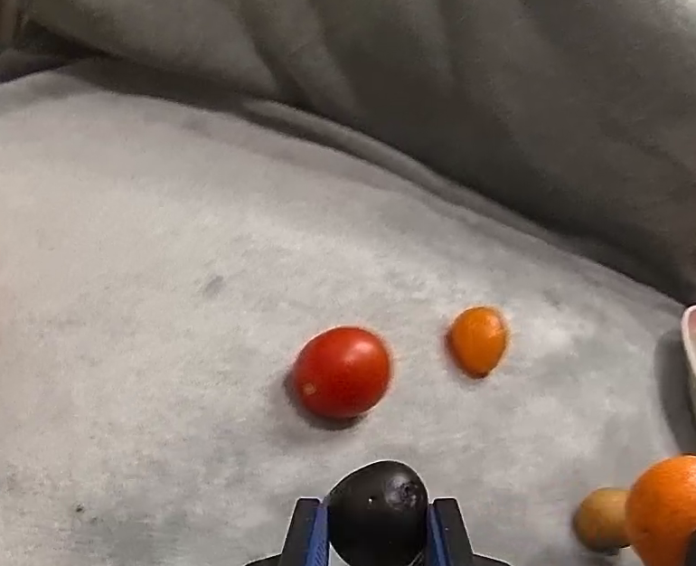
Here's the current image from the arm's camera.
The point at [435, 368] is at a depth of 219 millimeters.
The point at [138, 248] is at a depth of 203 millimeters.
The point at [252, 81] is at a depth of 294 millimeters.
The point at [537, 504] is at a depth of 187 millimeters.
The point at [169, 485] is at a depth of 141 millimeters.
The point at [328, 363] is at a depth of 172 millimeters.
